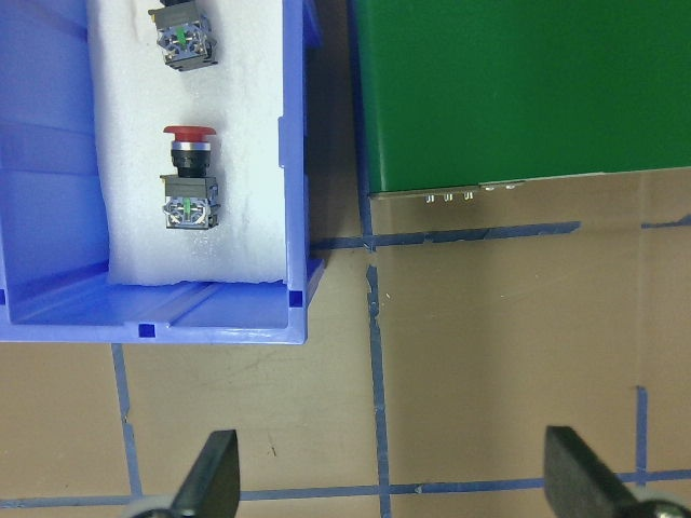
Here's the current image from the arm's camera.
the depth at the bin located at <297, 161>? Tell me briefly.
29.8 cm, roughly.

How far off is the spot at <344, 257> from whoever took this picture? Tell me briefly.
44.8 cm.

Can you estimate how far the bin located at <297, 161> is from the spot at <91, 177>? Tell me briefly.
Just about 20.9 cm.

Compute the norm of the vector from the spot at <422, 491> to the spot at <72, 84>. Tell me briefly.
roughly 46.5 cm

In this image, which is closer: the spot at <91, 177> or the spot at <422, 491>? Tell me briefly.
Pretty sure it's the spot at <91, 177>.

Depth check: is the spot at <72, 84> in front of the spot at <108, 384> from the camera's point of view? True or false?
true

